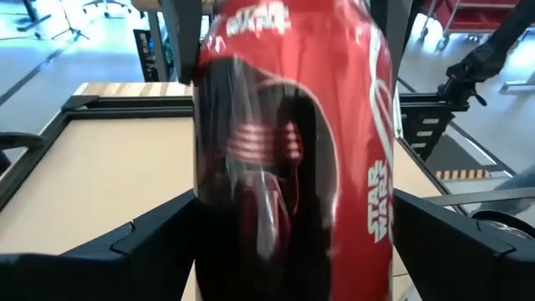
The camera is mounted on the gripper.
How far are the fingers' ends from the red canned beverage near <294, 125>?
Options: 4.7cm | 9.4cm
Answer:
4.7cm
